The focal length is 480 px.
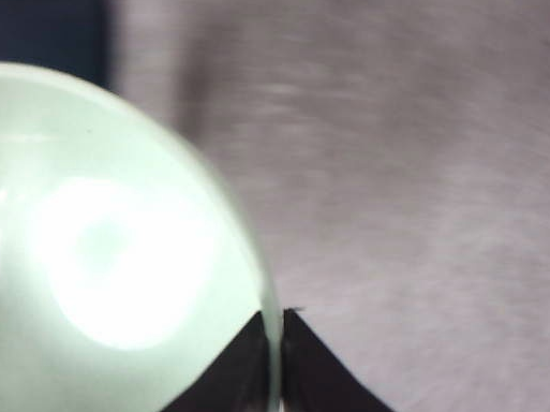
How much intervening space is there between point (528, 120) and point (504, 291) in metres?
0.075

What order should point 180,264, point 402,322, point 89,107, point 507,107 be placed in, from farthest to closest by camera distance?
point 402,322
point 507,107
point 180,264
point 89,107

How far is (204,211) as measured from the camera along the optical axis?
0.138 m

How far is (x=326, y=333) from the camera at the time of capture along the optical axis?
0.242 meters

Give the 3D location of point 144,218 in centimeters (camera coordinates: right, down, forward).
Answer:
(-4.0, 0.4, 14.8)

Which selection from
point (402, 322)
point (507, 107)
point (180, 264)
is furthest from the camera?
point (402, 322)

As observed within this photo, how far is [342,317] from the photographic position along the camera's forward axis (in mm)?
238

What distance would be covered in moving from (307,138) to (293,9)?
0.198 feet

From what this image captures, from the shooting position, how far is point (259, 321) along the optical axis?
0.380 feet

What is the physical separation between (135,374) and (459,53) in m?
0.182

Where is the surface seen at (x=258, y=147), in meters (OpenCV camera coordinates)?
(-0.008, -0.029, 0.240)

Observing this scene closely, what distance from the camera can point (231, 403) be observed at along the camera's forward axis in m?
0.080

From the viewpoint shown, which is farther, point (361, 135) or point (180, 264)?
point (361, 135)

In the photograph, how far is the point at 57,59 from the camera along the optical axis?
259mm

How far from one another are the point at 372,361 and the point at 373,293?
34 mm

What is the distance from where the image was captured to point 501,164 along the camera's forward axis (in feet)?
0.697

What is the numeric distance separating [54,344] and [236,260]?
7.0 centimetres

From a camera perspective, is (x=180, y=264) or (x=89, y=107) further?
(x=180, y=264)

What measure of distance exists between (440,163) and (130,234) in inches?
5.52

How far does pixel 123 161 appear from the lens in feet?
0.456

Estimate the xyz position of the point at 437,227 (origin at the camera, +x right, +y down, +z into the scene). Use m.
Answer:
(0.075, 0.010, 0.222)

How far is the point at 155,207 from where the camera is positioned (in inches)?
5.71

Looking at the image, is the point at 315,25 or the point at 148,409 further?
the point at 315,25
